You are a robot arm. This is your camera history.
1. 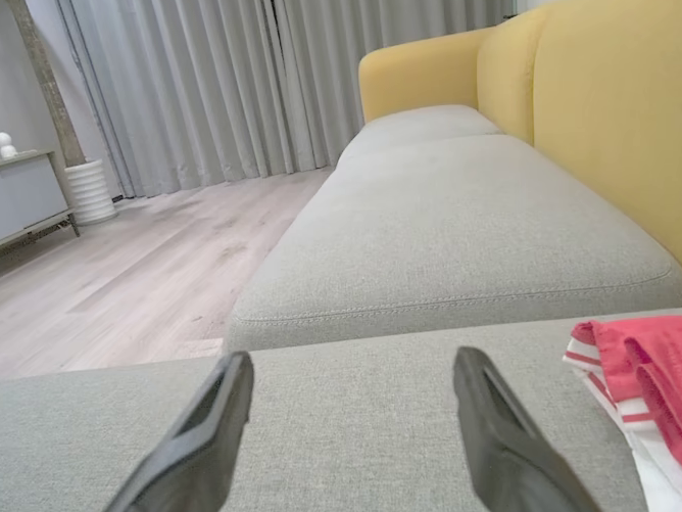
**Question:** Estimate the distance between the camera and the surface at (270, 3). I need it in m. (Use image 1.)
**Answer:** around 3.49 meters

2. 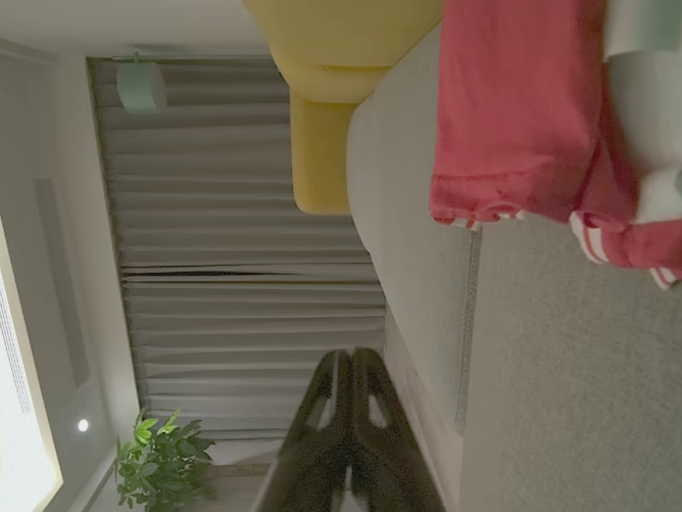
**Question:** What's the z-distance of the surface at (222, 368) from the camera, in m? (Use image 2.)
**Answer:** around 4.03 meters

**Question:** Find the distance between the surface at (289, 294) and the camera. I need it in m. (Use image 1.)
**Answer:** around 0.62 meters

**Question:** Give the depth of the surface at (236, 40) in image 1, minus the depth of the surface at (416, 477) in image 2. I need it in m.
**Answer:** 3.51 meters

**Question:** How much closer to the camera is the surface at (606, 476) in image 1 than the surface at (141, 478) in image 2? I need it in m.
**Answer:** 3.15 meters

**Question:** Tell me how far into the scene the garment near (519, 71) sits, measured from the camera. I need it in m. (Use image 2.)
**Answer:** around 0.18 meters

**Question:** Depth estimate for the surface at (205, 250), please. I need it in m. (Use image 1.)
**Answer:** around 2.18 meters

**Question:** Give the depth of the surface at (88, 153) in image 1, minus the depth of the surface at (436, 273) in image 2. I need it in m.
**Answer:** 3.05 meters

